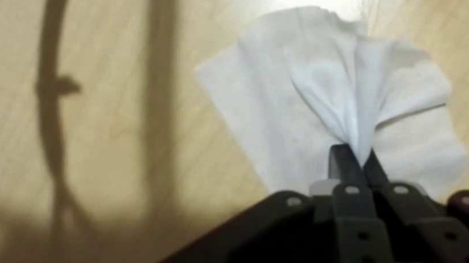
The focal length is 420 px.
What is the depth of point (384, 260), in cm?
9.0
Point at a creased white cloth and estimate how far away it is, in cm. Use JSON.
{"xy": [314, 86], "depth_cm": 15.9}
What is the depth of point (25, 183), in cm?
19.1
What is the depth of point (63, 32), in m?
0.184
